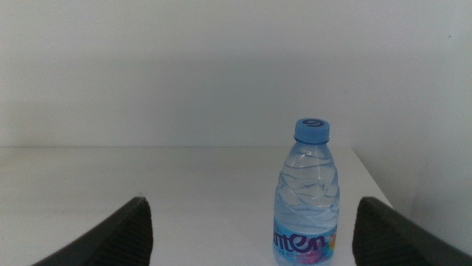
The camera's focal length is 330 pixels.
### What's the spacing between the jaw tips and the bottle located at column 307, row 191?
About 7.8 in straight-line.

